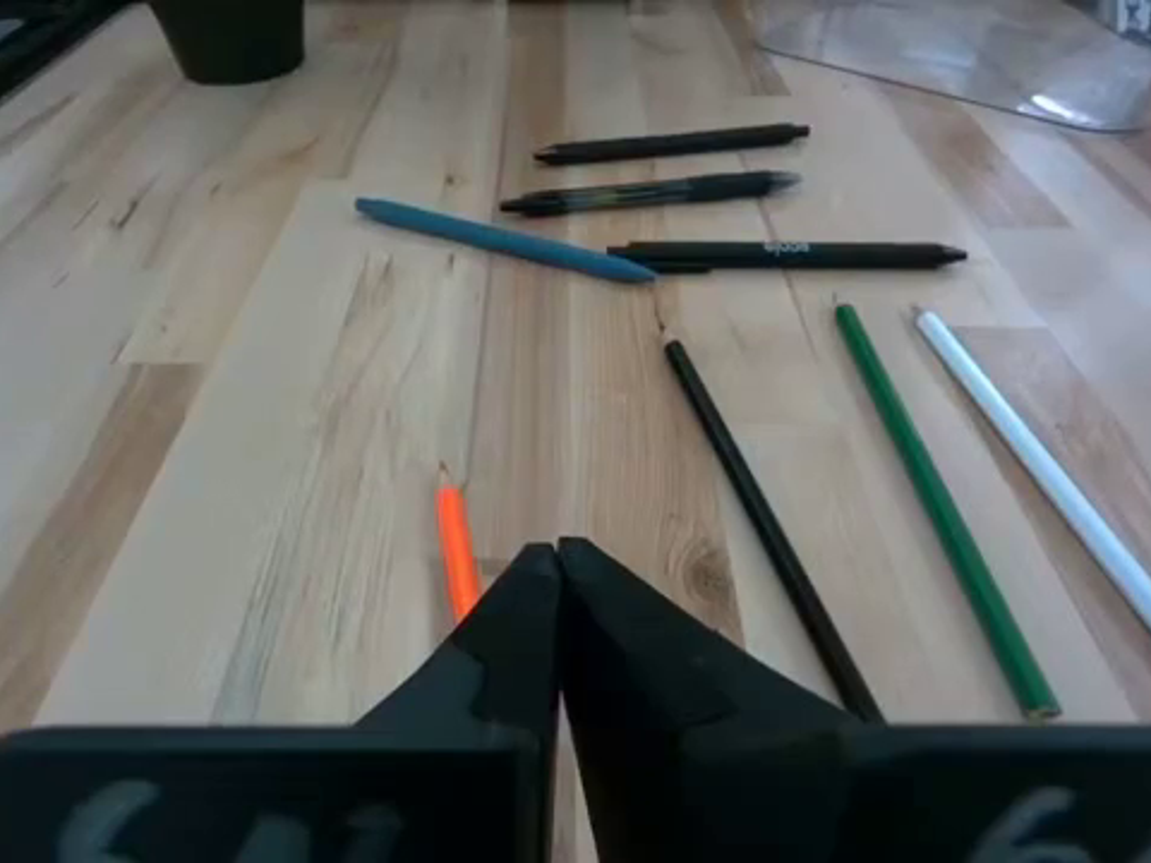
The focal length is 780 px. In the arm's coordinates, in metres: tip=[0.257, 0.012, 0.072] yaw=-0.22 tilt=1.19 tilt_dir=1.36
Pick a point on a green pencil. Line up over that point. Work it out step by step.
Green pencil: at (1013, 655)
Spot straight below the gripper: (538, 828)
Gap right in the image ≈ 0.119 m
Gap up in the image ≈ 0.036 m
Image right, in the arm's axes = (cos(yaw), sin(yaw)) = (cos(-0.22), sin(-0.22)) = (0.976, -0.218)
Image up, in the arm's axes = (-sin(yaw), cos(yaw)) = (0.218, 0.976)
Move = gap right * image right + gap up * image up = 0.119 * (0.976, -0.218) + 0.036 * (0.218, 0.976) = (0.124, 0.009) m
New position = tip + move = (0.257, 0.012) + (0.124, 0.009) = (0.381, 0.021) m
Distance to move = sqrt(0.124^2 + 0.009^2) = 0.124 m
Lined up to begin with (within 0.02 m)? 0.124 >= 0.02, so no
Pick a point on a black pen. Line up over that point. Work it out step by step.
Black pen: at (720, 255)
Spot straight below the gripper: (538, 828)
Gap right in the image ≈ 0.087 m
Gap up in the image ≈ 0.219 m
Image right, in the arm's axes = (cos(yaw), sin(yaw)) = (cos(-0.22), sin(-0.22)) = (0.976, -0.218)
Image up, in the arm's axes = (-sin(yaw), cos(yaw)) = (0.218, 0.976)
Move = gap right * image right + gap up * image up = 0.087 * (0.976, -0.218) + 0.219 * (0.218, 0.976) = (0.133, 0.195) m
New position = tip + move = (0.257, 0.012) + (0.133, 0.195) = (0.390, 0.207) m
Distance to move = sqrt(0.133^2 + 0.195^2) = 0.236 m
Lined up to begin with (within 0.02 m)? 0.236 >= 0.02, so no
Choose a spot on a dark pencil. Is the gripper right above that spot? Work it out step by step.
Dark pencil: at (842, 670)
Spot straight below the gripper: (538, 828)
Gap right in the image ≈ 0.077 m
Gap up in the image ≈ 0.034 m
Image right, in the arm's axes = (cos(yaw), sin(yaw)) = (cos(-0.22), sin(-0.22)) = (0.976, -0.218)
Image up, in the arm's axes = (-sin(yaw), cos(yaw)) = (0.218, 0.976)
Move = gap right * image right + gap up * image up = 0.077 * (0.976, -0.218) + 0.034 * (0.218, 0.976) = (0.083, 0.016) m
New position = tip + move = (0.257, 0.012) + (0.083, 0.016) = (0.340, 0.028) m
Distance to move = sqrt(0.083^2 + 0.016^2) = 0.085 m
Lined up (within 0.02 m)? 0.085 >= 0.02, so no
